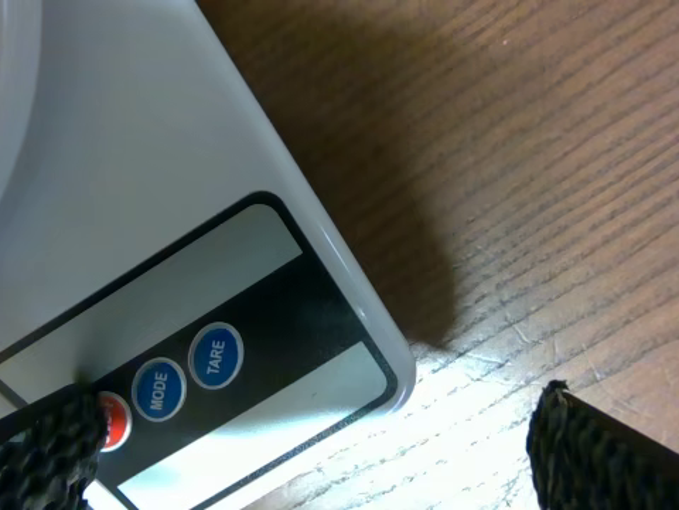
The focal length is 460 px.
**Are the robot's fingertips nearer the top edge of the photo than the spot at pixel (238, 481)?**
yes

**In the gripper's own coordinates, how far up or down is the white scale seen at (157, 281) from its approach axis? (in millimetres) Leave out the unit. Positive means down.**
-29

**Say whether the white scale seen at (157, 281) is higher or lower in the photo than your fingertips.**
higher

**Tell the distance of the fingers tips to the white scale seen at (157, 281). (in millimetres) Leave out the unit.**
42

